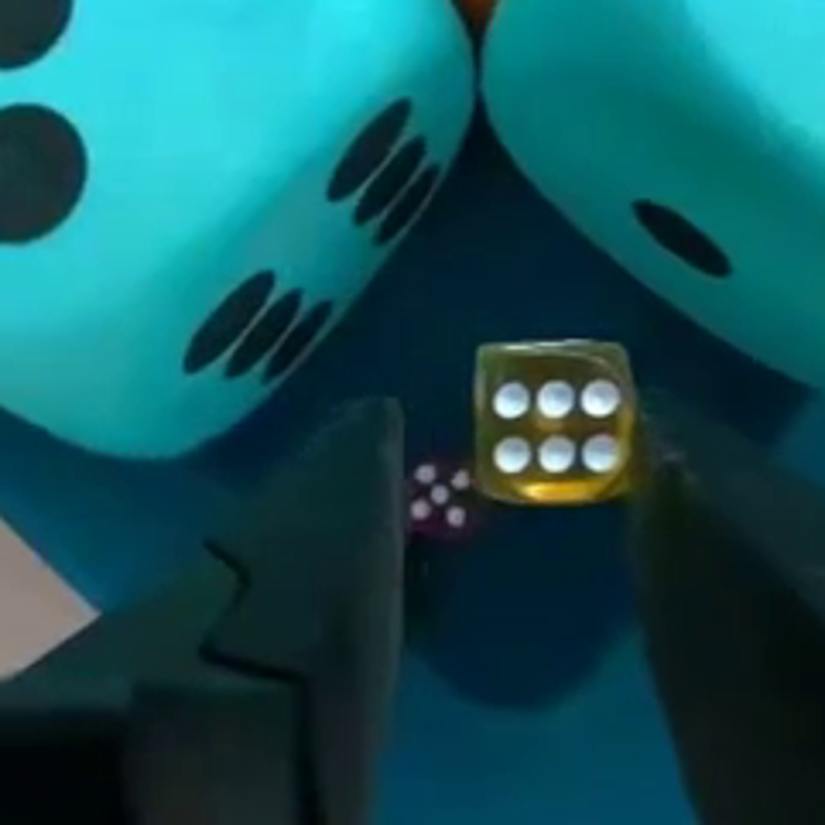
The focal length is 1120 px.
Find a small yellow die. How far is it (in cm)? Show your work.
Location: (559, 419)
Opposite edges: (474, 422), (641, 422)
Span in the image = 641 - 474 = 167 px
True span ≈ 1.6 cm
Depth = focal length × true span / span in the image = 1120 × 1.6 / 167 = 10.7 cm
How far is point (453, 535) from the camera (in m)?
0.193
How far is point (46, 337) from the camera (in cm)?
12.9
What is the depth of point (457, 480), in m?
0.191
